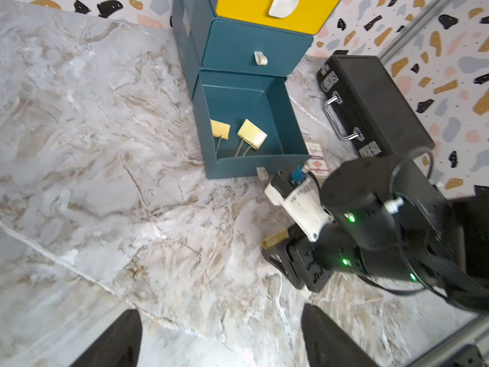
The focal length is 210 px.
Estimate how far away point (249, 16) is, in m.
0.294
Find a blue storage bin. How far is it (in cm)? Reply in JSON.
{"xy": [227, 40], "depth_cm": 31.7}
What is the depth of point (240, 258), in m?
0.346
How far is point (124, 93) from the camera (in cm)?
37.7
